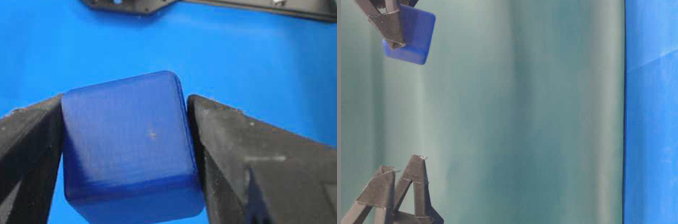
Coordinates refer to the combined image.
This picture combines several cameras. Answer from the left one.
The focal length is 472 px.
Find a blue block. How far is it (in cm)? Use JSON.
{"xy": [129, 148], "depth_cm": 13.0}
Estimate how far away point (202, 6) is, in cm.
71.5
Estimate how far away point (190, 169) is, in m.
0.125
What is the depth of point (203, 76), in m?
0.627
